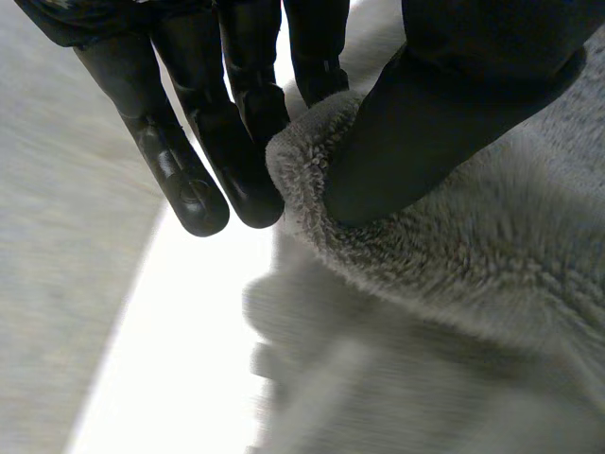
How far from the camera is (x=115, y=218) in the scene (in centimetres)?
59.6

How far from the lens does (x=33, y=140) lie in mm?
527

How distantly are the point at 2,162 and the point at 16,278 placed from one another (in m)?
0.162

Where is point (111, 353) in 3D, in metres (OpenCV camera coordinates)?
(-0.298, 0.191, 0.572)

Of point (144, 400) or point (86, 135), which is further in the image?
point (86, 135)

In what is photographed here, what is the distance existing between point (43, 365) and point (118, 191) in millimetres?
279

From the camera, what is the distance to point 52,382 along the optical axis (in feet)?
1.777

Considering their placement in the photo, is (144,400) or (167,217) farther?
(167,217)

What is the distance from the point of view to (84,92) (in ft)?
1.860

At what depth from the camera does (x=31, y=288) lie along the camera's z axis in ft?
1.723

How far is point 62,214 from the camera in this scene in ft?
1.801

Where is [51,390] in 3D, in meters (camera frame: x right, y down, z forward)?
(-0.371, 0.236, 0.542)

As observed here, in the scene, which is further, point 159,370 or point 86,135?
point 86,135

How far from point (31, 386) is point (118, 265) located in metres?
0.202

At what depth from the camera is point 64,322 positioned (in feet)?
1.808

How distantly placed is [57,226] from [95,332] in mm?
174

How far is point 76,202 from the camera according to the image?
0.560 metres

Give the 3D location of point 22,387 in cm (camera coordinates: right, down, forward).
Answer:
(-39.7, 22.2, 52.0)

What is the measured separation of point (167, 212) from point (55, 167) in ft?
0.563

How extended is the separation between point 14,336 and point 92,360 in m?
0.110

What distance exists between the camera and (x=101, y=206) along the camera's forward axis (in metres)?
0.583
